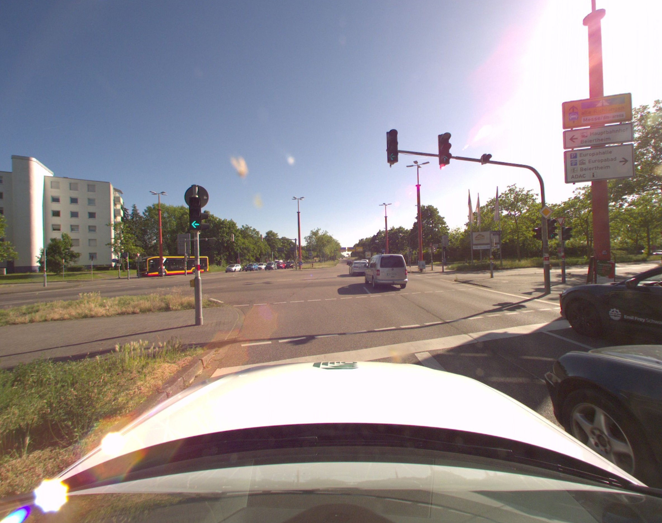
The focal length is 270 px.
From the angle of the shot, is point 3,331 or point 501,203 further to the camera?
point 501,203

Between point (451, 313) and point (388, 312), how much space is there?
67.5 inches

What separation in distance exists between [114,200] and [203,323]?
7094 centimetres

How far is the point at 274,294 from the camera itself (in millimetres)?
12655

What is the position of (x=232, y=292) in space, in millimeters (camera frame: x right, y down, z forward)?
(-4979, 1563, 13743)

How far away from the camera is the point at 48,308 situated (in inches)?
363

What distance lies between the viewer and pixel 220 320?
7.37 meters

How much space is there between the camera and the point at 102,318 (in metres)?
8.34

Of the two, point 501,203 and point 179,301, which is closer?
point 179,301

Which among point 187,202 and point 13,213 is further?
point 13,213

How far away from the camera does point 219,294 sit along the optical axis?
13.2 m

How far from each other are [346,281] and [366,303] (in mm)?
9934

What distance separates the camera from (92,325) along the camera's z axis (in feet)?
23.6

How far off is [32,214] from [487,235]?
74.3 meters

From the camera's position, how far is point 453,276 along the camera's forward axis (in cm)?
2178

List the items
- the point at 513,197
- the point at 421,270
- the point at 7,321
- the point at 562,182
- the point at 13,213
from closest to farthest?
1. the point at 7,321
2. the point at 562,182
3. the point at 421,270
4. the point at 513,197
5. the point at 13,213

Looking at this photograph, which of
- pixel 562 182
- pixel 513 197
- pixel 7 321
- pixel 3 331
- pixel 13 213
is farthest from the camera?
pixel 13 213

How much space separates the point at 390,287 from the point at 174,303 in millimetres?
10204

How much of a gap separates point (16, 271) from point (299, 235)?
49.5 metres

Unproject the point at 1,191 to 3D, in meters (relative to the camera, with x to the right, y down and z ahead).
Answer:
(-59.68, -12.54, 49.30)

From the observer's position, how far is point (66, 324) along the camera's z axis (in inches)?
296

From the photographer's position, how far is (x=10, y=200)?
4980 centimetres

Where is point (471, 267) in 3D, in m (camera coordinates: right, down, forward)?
(16.02, 0.72, 30.82)
